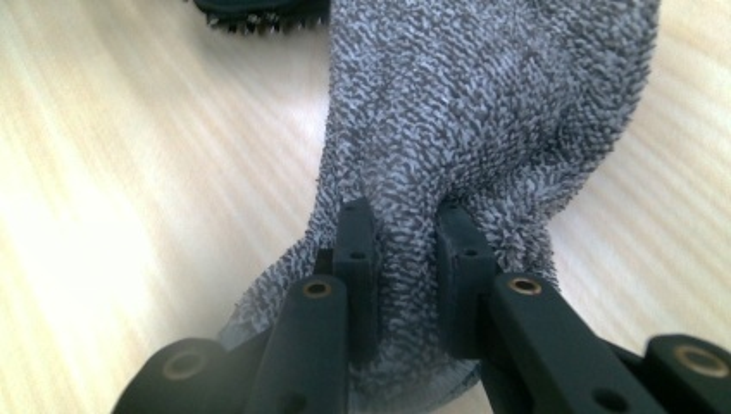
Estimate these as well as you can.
Question: Point (297, 180) or point (356, 33): which one is nearer the camera?
A) point (297, 180)
B) point (356, 33)
Answer: B

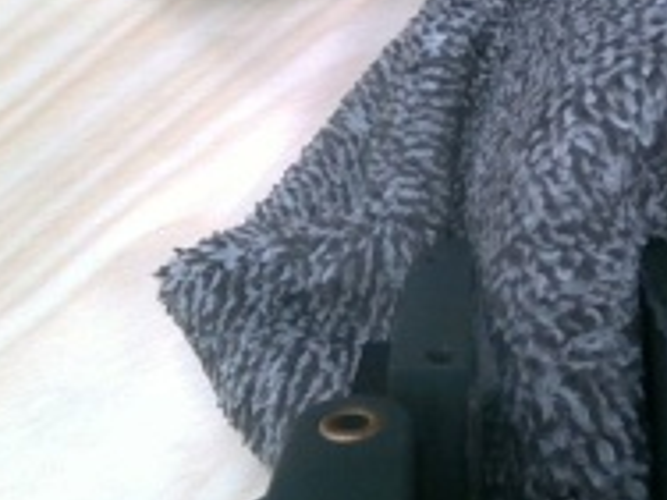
Question: Point (83, 274) or point (647, 93): which one is nearer the camera?
A) point (83, 274)
B) point (647, 93)
Answer: B

